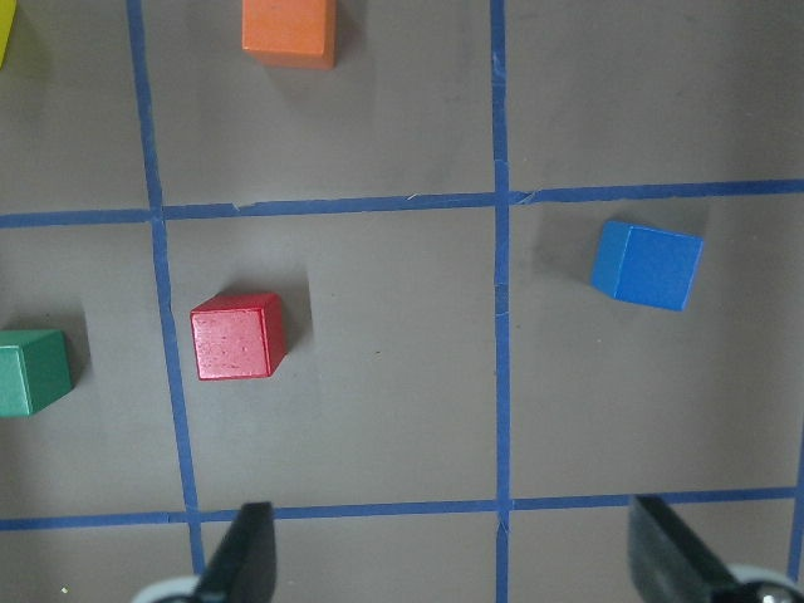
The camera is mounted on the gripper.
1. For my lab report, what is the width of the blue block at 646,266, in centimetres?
Approx. 6.3 cm.
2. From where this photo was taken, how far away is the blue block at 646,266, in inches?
Approx. 14.7 in.
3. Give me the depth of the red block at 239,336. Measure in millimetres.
Approx. 382 mm.
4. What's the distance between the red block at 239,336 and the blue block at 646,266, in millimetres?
Approx. 266 mm.
